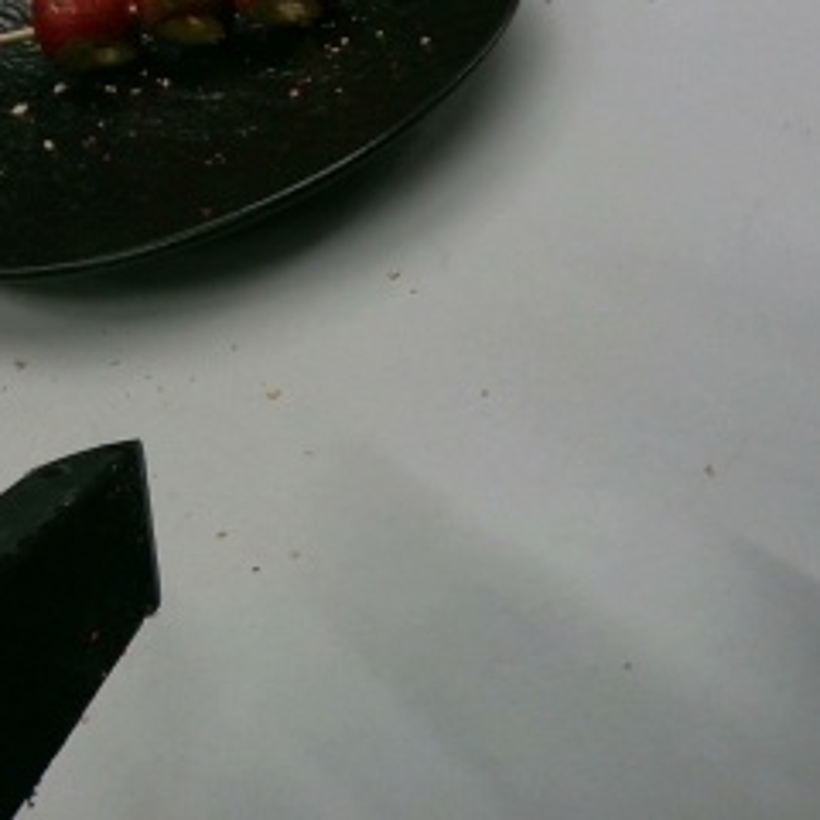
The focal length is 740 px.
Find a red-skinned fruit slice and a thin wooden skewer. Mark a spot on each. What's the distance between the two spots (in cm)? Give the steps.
Red-skinned fruit slice: at (83, 32), depth: about 21.8 cm
Thin wooden skewer: at (18, 35), depth: about 24.5 cm
Gap across the image: about 3.7 cm
Depth gap = 24.5 - 21.8 = 2.7 cm
Straight-line distance = sqrt(gap across the image^2 + depth gap^2) = sqrt(3.7^2 + 2.7^2) = 4.6 cm
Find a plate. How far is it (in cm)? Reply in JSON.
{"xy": [18, 172], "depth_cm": 20.7}
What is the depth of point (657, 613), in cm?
11.3
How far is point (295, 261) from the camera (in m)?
0.178
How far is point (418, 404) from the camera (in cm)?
14.6
